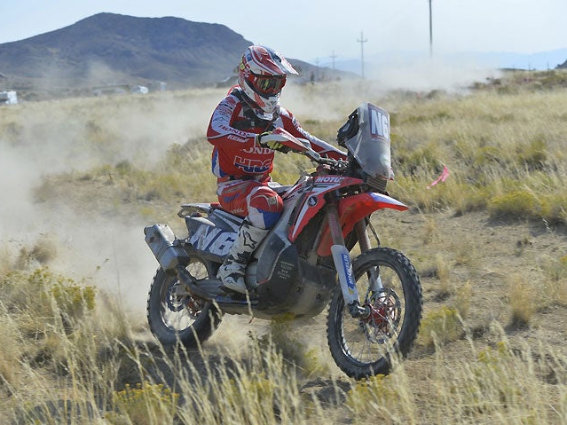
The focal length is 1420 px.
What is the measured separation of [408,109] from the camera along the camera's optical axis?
50.8 m

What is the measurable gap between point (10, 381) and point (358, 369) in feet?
8.85

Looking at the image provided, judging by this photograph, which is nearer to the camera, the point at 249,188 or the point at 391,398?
the point at 391,398

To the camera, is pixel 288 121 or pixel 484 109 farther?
pixel 484 109

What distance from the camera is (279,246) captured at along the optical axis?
34.1ft

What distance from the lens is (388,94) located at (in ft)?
255

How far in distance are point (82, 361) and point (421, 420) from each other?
304 centimetres

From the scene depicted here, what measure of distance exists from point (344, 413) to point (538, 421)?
6.82 ft

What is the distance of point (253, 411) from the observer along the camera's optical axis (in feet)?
24.2

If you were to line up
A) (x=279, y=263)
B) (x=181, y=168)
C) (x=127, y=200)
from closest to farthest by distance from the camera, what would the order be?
(x=279, y=263), (x=127, y=200), (x=181, y=168)

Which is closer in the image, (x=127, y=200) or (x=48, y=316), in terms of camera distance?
(x=48, y=316)

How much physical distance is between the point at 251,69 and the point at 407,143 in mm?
20496

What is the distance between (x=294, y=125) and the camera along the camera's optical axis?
39.4 ft

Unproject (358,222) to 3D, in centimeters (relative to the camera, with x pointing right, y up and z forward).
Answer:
(54, -7, 1028)

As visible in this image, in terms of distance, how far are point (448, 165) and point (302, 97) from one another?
48.1 m

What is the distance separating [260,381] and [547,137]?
20.7 meters

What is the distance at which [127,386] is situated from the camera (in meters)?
9.01

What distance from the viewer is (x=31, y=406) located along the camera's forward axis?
895 centimetres

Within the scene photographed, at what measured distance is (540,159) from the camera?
25.1 metres

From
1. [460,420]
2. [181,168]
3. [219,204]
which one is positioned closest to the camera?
[460,420]

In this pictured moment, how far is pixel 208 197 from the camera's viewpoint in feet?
80.9

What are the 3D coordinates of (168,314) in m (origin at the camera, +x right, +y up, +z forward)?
(-1.03, -0.91, 12.75)

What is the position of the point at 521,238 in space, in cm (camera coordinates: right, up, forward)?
(287, -31, 1721)
